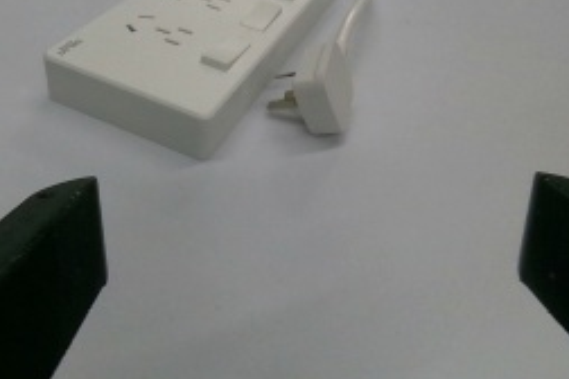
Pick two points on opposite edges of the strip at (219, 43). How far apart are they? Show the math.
Real size: about 13.1 cm
Edge pixels: (90, 22), (351, 65)
Size in the image = sqrt((351 - 90)^2 + (65 - 22)^2) = 265 px
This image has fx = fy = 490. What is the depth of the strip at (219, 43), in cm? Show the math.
Depth = focal length * real size / size in the image = 490 * 13.1 / 265 = 24.2 cm
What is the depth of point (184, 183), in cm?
21.0
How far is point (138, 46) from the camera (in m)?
0.234
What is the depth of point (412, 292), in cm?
18.6
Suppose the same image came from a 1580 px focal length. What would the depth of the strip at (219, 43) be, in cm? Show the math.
Depth = focal length * real size / size in the image = 1580 * 13.1 / 265 = 78.1 cm
